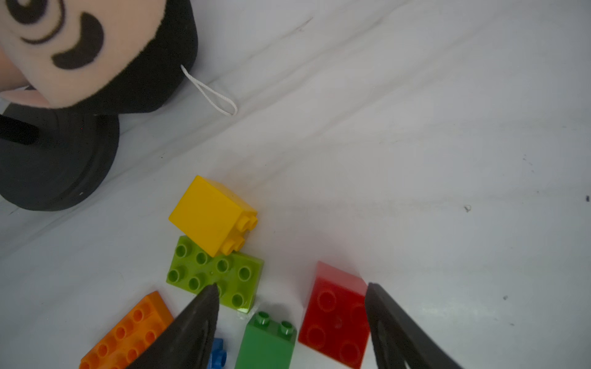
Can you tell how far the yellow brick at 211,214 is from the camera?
12.5 cm

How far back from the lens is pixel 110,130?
17.5 cm

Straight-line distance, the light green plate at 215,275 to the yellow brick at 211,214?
4.5 cm

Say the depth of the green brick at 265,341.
12.4 cm

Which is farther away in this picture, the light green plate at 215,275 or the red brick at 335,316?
The light green plate

